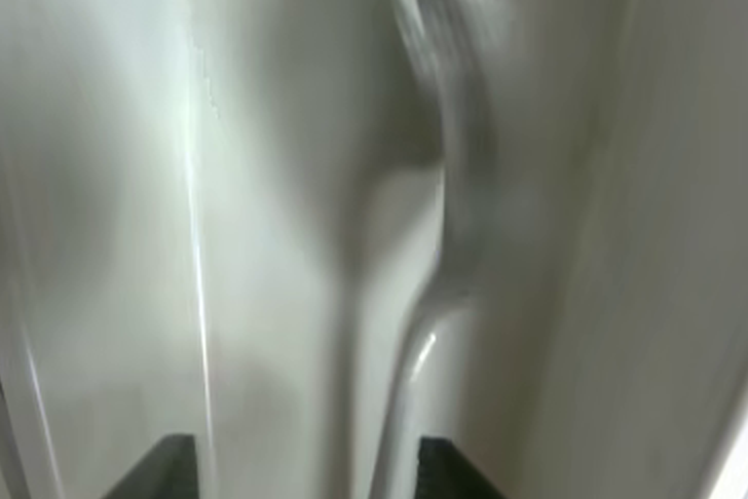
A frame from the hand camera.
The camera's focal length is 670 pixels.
How far do I shift left or right to line up with the blurred metal spoon near (469,208)? A rough figure will do. Answer: right by 3 centimetres
From the fingertips, how far forward (along the gripper axis) is the blurred metal spoon near (469,208)? A rough figure will do. Answer: roughly 5 centimetres
Determine the vertical component, in the gripper camera image, of the blurred metal spoon near (469,208)'s offset from the gripper's pointing line. A rough figure will do. Answer: up by 2 centimetres
